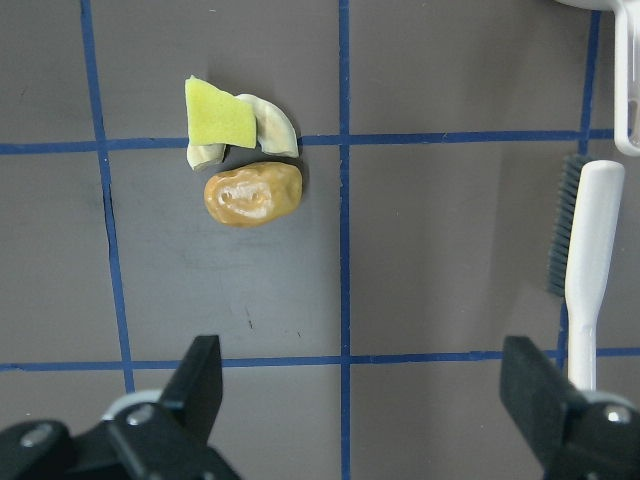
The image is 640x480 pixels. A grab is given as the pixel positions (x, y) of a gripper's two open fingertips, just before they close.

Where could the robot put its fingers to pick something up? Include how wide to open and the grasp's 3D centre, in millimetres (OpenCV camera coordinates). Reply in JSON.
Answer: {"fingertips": [[203, 161], [240, 86]], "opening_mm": 76, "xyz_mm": [-94, -105, 426]}

